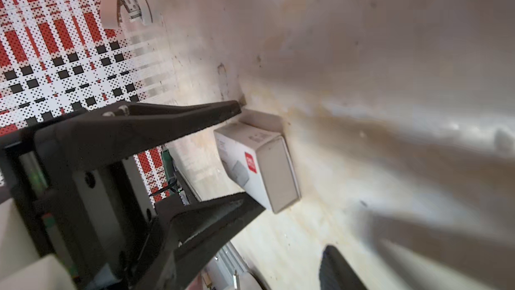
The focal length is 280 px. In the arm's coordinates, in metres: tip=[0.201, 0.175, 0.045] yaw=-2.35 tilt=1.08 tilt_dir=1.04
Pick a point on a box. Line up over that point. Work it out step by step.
Box: at (254, 154)
Spot straight below the gripper: (329, 214)
Error right in the picture ≈ -0.032 m
Error up in the picture ≈ 0.009 m
Picture right, in the arm's axes = (cos(yaw), sin(yaw)) = (cos(-2.35), sin(-2.35)) = (-0.703, -0.711)
Picture up, in the arm's axes = (-sin(yaw), cos(yaw)) = (0.711, -0.703)
Move = error right * picture right + error up * picture up = -0.032 * (-0.703, -0.711) + 0.009 * (0.711, -0.703) = (0.029, 0.016) m
Goal = tip + move = (0.201, 0.175) + (0.029, 0.016) = (0.230, 0.191) m
Length of the move = sqrt(0.029^2 + 0.016^2) = 0.033 m
Already lined up (within 0.02 m)? 0.033 >= 0.02, so no
